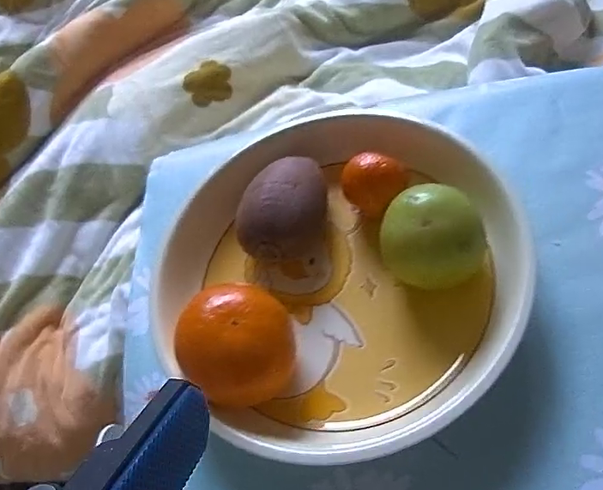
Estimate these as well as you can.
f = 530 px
Seen from the camera, of the surface at [318, 435] and the surface at [83, 258] the further one is the surface at [83, 258].
The surface at [508, 124] appears at a camera distance of 32.1 cm.
In the real scene, the surface at [318, 435] and the surface at [508, 124] are separated by 22.7 cm, point to point.
From where the picture was taken, the surface at [265, 64] is about 68.3 cm away.
The surface at [129, 0] sits deeper in the scene than the surface at [324, 334], by 46.1 cm.
The estimated depth of the surface at [492, 411] from the camera is 23.2 cm.
The direct distance between the surface at [265, 64] and the surface at [83, 258] works out to 34.4 cm.
The distance separating the surface at [492, 411] and the surface at [129, 0] is roughly 76.9 cm.
